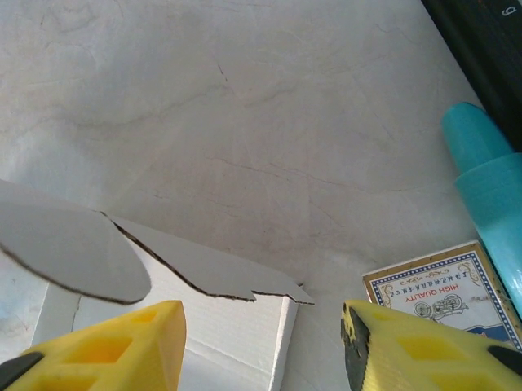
To put the smooth teal cylinder at pixel [489, 180] dead centre, is aiming the camera a bit more to the right the correct fix?
Answer: yes
If someone blew on the smooth teal cylinder at pixel [489, 180] from the side facing away from the middle of the photo, which way would it drift in the image, right or left?
Answer: left
